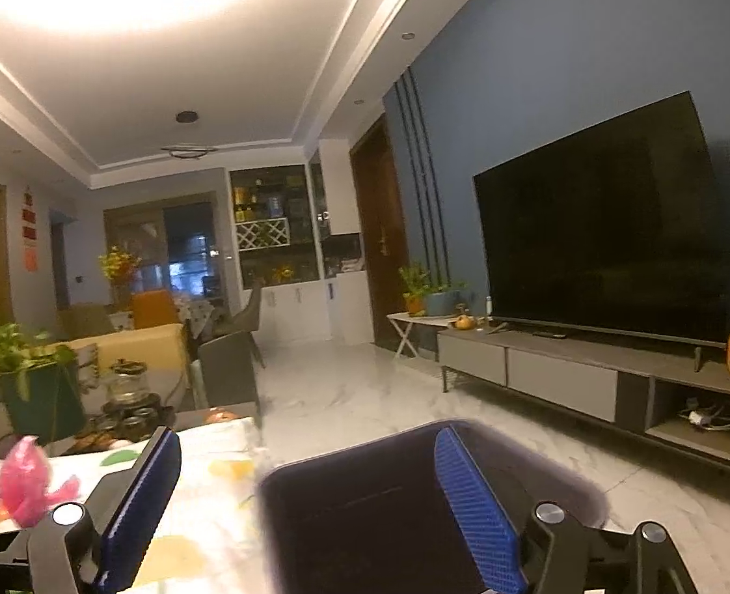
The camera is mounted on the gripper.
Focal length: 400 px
1. What's the difference between how far the spot at pixel (209, 316) is and how far the spot at pixel (283, 387) is from the camera? Tell me briefly.
Something like 0.51 m.
2. Can you tell if the spot at pixel (619, 232) is closer to the camera than the spot at pixel (121, 559)? (yes/no)
no
3. Estimate the camera's range to the spot at pixel (465, 125). Tell me briefly.
Roughly 2.38 m.
4. what is distance between the spot at pixel (283, 387) and the spot at pixel (465, 125)
Tell me briefly.
Estimated: 2.34 m.
5. Camera-wise, the spot at pixel (353, 89) or the spot at pixel (88, 39), which is closer? Tell me briefly.
The spot at pixel (88, 39) is nearer the lens.
